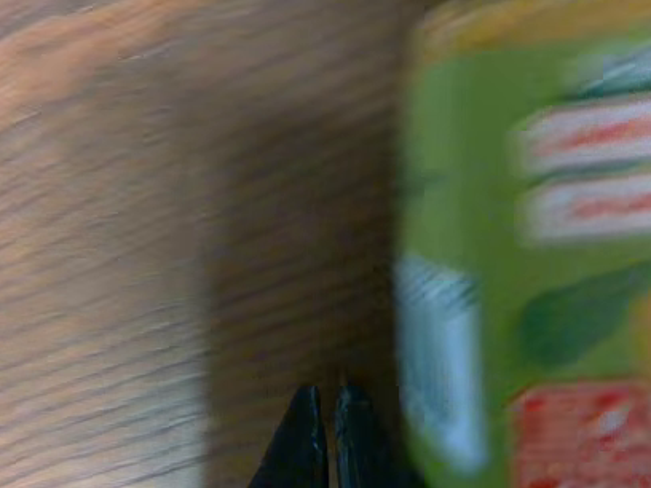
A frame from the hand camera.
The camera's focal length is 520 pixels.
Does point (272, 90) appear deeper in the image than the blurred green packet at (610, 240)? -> Yep.
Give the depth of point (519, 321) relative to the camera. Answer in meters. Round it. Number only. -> 0.06
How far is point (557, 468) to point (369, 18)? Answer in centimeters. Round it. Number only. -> 8
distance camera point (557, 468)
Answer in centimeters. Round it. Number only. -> 6
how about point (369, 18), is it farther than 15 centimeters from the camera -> Nope.
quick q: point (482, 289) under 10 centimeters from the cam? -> Yep.
